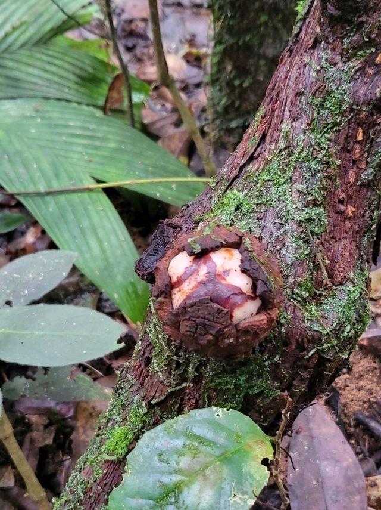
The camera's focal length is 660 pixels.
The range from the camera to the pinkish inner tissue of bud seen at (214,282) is 387 millimetres.
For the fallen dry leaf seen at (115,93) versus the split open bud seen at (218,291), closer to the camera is the split open bud.
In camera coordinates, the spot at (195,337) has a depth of 389 millimetres.
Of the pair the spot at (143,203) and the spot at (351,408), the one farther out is the spot at (143,203).
